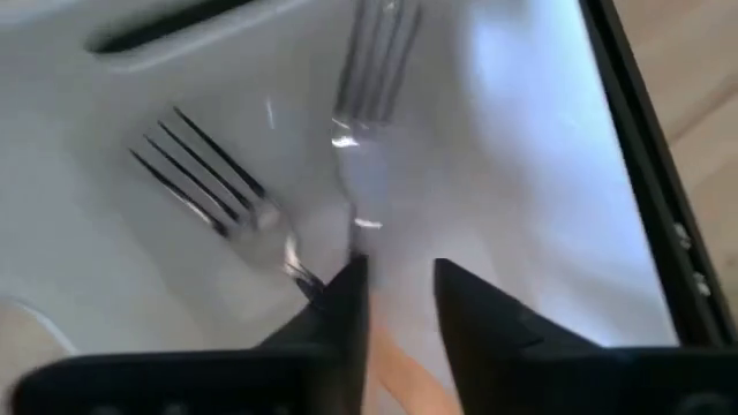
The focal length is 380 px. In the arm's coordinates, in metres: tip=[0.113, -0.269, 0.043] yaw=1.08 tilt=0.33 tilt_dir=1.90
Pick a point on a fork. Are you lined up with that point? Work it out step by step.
Fork: at (255, 214)
Going straight down, the gripper lands at: (375, 238)
Gap right in the image ≈ -0.047 m
Gap up in the image ≈ 0.012 m
Image right, in the arm's axes = (cos(yaw), sin(yaw)) = (cos(1.08), sin(1.08)) = (0.471, 0.882)
Image up, in the arm's axes = (-sin(yaw), cos(yaw)) = (-0.882, 0.471)
Move = gap right × image right + gap up × image up = -0.047 × (0.471, 0.882) + 0.012 × (-0.882, 0.471) = (-0.033, -0.036) m
Target = tip + move = (0.113, -0.269) + (-0.033, -0.036) = (0.080, -0.305) m
Distance to move = √((-0.033)² + (-0.036)²) = 0.049 m
Lined up (within 0.02 m)? 0.049 ≥ 0.02, so no
